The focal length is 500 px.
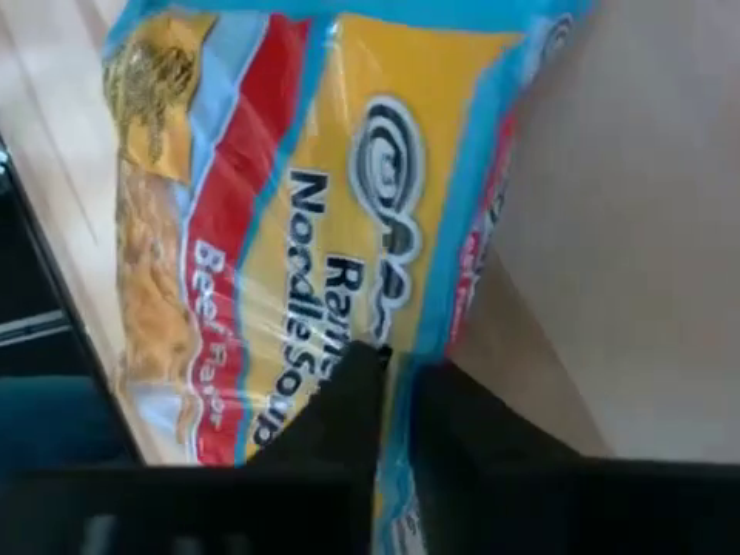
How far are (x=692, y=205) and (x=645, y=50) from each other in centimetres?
2.7

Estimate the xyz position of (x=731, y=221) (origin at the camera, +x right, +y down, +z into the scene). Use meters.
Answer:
(0.058, -0.009, 0.083)

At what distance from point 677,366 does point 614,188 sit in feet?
0.105

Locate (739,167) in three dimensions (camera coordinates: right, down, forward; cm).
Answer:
(5.7, -1.7, 8.1)

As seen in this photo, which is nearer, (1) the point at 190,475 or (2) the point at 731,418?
(1) the point at 190,475

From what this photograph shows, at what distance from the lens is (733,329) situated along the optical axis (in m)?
0.079

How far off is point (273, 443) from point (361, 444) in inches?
0.45

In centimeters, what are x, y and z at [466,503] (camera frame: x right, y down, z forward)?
(1.3, 3.1, 6.9)

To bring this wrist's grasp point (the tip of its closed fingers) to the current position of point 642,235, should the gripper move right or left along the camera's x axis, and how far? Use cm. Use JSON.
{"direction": "right", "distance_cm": 4.4}

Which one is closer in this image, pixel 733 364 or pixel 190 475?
pixel 190 475

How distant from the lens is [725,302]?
0.080 m

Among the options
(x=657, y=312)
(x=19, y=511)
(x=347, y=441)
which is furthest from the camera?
(x=657, y=312)

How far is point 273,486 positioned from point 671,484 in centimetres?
2.8

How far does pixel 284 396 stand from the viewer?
108 millimetres

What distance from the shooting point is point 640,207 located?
3.52 inches

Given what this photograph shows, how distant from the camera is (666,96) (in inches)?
3.28

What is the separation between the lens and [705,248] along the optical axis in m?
0.086

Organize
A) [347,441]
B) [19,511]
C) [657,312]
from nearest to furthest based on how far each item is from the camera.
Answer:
[19,511] < [347,441] < [657,312]

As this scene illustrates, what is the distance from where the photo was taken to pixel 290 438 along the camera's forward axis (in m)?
0.064

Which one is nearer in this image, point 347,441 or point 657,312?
point 347,441

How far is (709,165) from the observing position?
0.083 meters

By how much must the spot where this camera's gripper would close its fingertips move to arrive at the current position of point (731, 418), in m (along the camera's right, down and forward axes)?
(0.053, 0.003, -0.028)

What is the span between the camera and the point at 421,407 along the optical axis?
3.48 inches

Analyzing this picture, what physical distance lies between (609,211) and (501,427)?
47mm

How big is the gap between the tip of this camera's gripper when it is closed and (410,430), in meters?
0.016

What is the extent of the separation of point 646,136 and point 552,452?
0.057 meters
